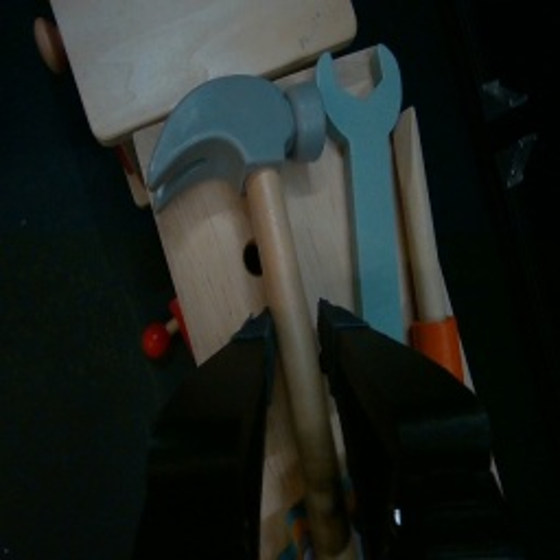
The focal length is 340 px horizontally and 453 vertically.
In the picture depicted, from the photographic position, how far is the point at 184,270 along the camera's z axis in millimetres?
160

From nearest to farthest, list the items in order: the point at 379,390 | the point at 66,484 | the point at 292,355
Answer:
the point at 379,390, the point at 292,355, the point at 66,484

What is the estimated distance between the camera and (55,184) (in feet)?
0.917

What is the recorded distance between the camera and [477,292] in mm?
338

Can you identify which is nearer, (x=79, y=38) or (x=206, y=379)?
(x=206, y=379)

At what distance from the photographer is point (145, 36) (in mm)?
169

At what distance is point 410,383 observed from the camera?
0.270ft

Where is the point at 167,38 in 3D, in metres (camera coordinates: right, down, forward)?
(-0.056, -0.091, 0.170)

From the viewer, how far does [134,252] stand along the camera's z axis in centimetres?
28.6

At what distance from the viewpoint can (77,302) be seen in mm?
274

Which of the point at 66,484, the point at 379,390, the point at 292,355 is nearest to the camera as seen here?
the point at 379,390

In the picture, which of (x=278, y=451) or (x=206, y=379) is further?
(x=278, y=451)

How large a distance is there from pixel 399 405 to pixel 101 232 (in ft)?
0.903

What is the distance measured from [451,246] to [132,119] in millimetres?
298

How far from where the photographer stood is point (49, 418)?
0.859ft

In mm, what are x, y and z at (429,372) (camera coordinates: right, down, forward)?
(38, 17, 86)

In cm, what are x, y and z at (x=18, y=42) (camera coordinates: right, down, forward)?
(-21.8, -14.9, 28.5)

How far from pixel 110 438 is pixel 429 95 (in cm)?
38.2

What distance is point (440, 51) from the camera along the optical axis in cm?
35.8

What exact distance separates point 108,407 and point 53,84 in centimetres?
20.8

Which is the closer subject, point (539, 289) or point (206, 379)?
point (206, 379)

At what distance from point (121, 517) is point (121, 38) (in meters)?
0.251

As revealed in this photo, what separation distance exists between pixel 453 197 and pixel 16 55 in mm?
406
